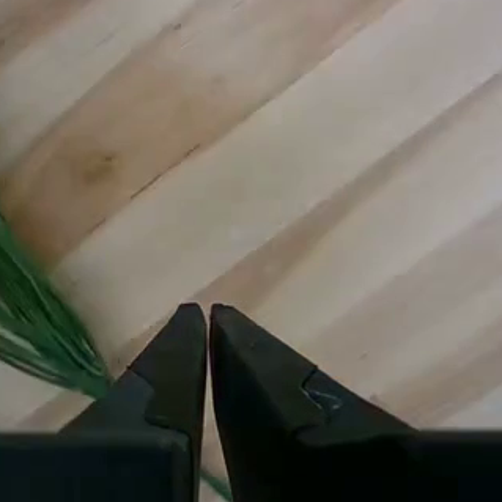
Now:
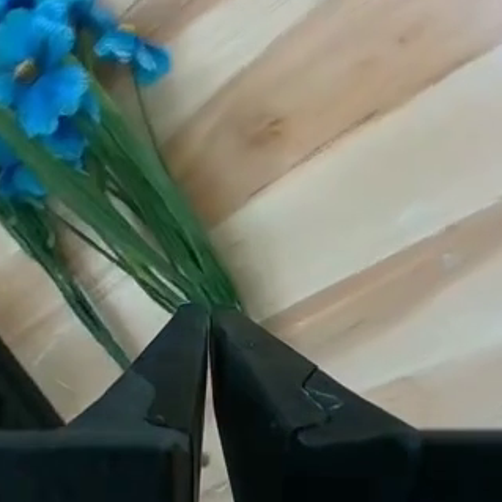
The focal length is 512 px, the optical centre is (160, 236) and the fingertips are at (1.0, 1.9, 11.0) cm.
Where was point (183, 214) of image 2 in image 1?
[22, 258]
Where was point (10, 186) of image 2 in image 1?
out of view
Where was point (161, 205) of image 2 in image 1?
out of view
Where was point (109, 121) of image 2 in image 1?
out of view
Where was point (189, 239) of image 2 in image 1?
[32, 283]
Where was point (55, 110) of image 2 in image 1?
out of view
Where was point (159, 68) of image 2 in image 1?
out of view
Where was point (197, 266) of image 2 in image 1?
[43, 311]
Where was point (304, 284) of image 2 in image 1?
[147, 313]
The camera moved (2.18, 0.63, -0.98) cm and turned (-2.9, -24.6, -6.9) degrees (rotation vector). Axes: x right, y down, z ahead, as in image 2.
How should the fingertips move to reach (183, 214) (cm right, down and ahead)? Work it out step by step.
Same point in image 1: (22, 258)
Lens distortion: small
Without the rotation = (22, 258) rotated by (2.9, 24.6, 6.9) degrees = (245, 228)
Parallax in x = 245 - 183 = 62 px
Pixels from centre = 245 - 160 = 85 px
Depth = (focal length * move right - pixels from centre * move ahead) / parallax = (512 * 2.18 - 85 * (-0.98)) / 62 = (1116.16 - (-83.3)) / 62 = 1199.46 / 62 = 19.3 cm
Right of the camera = (x - centre x) * depth / focal length = (183 - 160) * 19.3 / 512 = 0.9 cm
Down from the camera = (y - centre y) * depth / focal length = (214 - 236) * 19.3 / 512 = -0.8 cm
From the fingertips = (right, down, depth) - fingertips = (0.9, -0.8, 19.3) - (1.0, 1.9, 11.0) = (-0.1, -2.7, 8.3) cm
Would the fingertips close on that exact spot? no
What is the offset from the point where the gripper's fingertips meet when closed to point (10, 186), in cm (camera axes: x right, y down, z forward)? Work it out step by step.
Same point in image 1: out of view, so can't triangulate
Estimated depth ~ 21.0 cm
Right of the camera = (x - centre x) * depth / focal length = (10 - 160) * 21.0 / 512 = -6.2 cm
Down from the camera = (y - centre y) * depth / focal length = (186 - 236) * 21.0 / 512 = -2.1 cm
From the fingertips = (right, down, depth) - fingertips = (-6.2, -2.1, 21.0) - (1.0, 1.9, 11.0) = (-7.2, -4.0, 10.0) cm
Would the fingertips close on that exact spot? no
